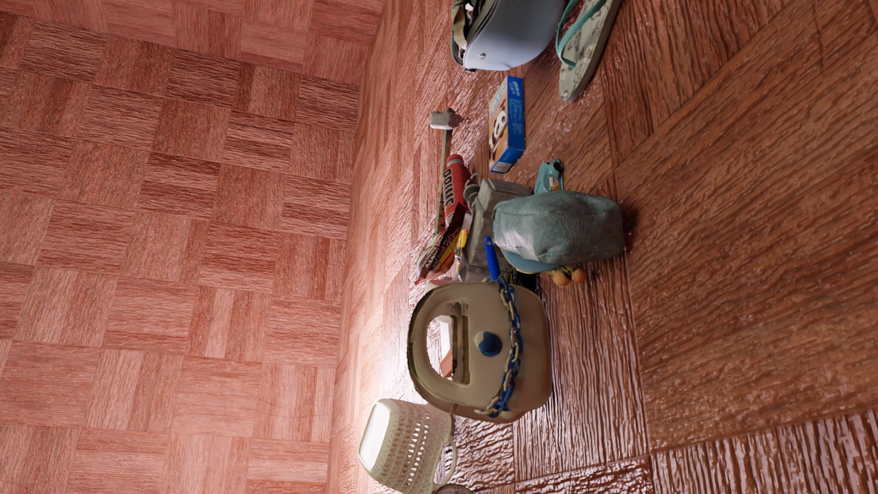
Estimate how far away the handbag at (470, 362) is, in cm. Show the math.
Opposite edges: (407, 353), (551, 353)
True size parallel to the image plane ≈ 19.8 cm
Apparent size = 551 - 407 = 144 px
Focal length ≈ 630 px
Depth = focal length * true size / apparent size = 630 * 19.8 / 144 = 86.6 cm
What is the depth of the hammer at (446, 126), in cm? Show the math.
Opposite edges: (437, 111), (437, 233)
True size parallel to the image plane ≈ 27.5 cm
Apparent size = 233 - 111 = 122 px
Depth = focal length * true size / apparent size = 630 * 27.5 / 122 = 142.0 cm
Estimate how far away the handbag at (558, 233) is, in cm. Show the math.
Opposite edges: (493, 233), (623, 222)
True size parallel to the image plane ≈ 16.3 cm
Apparent size = sqrt((623 - 493)^2 + (233 - 222)^2) = 130 px
Depth = focal length * true size / apparent size = 630 * 16.3 / 130 = 79.0 cm
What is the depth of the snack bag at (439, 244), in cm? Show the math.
Opposite edges: (466, 211), (415, 281)
True size parallel to the image plane ≈ 15.0 cm
Apparent size = sqrt((466 - 415)^2 + (281 - 211)^2) = 87 px
Depth = focal length * true size / apparent size = 630 * 15.0 / 87 = 108.6 cm
